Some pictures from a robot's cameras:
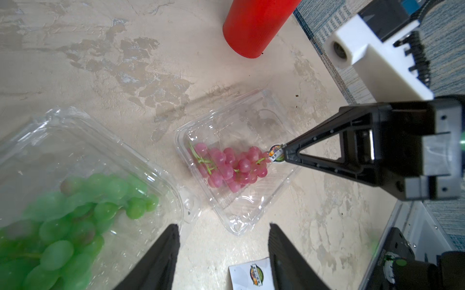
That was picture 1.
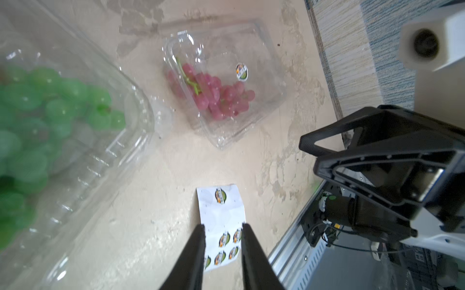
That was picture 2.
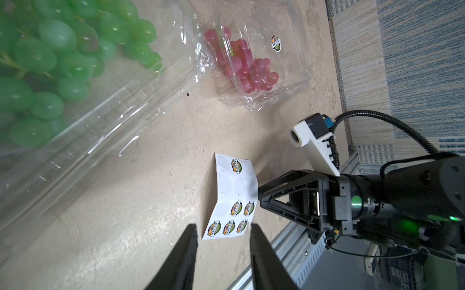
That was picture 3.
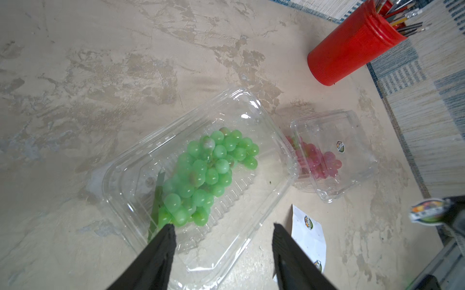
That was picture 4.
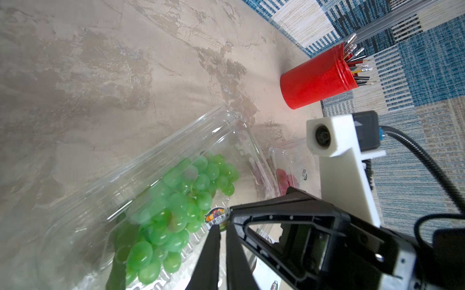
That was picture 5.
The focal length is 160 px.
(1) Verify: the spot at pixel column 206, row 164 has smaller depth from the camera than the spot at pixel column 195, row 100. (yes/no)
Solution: Yes.
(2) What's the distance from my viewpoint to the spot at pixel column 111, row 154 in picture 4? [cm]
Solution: It's roughly 20.7 cm from the lens.
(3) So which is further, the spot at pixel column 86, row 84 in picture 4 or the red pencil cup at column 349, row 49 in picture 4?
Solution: The red pencil cup at column 349, row 49 in picture 4 is further away.
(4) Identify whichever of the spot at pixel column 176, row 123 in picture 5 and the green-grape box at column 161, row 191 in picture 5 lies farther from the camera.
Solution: Looks like the spot at pixel column 176, row 123 in picture 5.
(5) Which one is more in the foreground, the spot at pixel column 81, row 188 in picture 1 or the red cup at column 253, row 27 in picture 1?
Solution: the spot at pixel column 81, row 188 in picture 1
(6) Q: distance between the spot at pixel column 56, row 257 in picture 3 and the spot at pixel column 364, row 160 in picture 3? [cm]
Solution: 79.4 cm
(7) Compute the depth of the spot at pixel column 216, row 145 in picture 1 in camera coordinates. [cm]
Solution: Its depth is about 26.2 cm.
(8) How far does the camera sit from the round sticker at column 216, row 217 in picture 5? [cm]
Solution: I'd estimate 12.9 cm.
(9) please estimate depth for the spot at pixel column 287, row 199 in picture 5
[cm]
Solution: I'd say 14.5 cm.
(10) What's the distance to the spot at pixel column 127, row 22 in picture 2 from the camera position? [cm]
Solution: Roughly 20.4 cm.
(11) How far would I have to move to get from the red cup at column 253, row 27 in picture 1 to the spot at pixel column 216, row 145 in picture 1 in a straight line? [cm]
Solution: Close to 22.3 cm.
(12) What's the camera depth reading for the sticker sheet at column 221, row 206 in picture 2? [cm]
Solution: Maybe 24.4 cm.
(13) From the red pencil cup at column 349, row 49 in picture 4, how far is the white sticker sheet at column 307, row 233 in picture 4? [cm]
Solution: About 36.9 cm.
